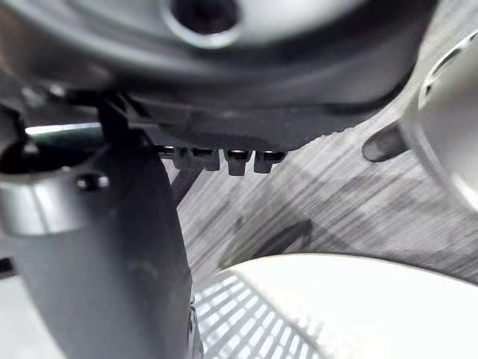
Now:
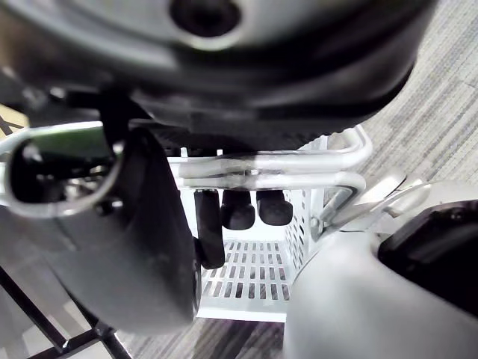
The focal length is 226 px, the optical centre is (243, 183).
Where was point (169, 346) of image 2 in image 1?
[213, 248]
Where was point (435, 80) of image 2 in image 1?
out of view
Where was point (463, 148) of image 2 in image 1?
out of view
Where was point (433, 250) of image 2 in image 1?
out of view
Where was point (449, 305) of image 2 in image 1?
out of view
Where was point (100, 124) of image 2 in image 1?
moved
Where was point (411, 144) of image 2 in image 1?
out of view
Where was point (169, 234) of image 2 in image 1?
on the gripper
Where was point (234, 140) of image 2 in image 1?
on the gripper
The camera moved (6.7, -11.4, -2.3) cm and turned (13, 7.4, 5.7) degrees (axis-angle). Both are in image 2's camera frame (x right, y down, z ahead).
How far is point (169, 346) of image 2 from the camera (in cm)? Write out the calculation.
Match in image 1: (213, 248)
Lens distortion: small
Corrected for the turn = (213, 248) rotated by (-13, -7.4, -5.7) degrees = (188, 316)
Shift in y = 316 - 346 = -30 px
Pixels from centre = 316 - 183 = 133 px
Depth = (focal length · move down - pixels from centre · move ahead) / shift = (226 · (-11.4) - 133 · (-2.3)) / (-30) = (-2576.4 - (-305.9)) / (-30) = -2270.5 / (-30) = 75.7 cm
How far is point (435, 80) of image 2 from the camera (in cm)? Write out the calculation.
Match in image 1: out of view, so can't triangulate
Depth by eye ≈ 56.8 cm
